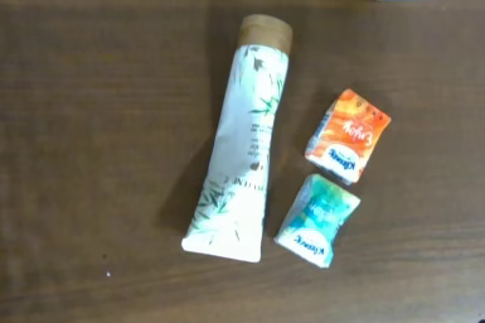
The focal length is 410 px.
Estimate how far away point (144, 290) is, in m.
0.363
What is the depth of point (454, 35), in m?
0.445
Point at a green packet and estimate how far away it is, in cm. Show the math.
Position in the image: (325, 205)
Edges: (299, 257), (336, 184)
Size in pixels = √((336 - 299)² + (257 - 184)²) = 82 px
Actual size ≈ 7.3 cm
Distance = focal length × actual size / size in pixels = 410 × 7.3 / 82 = 36.5 cm
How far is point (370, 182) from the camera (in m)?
0.415
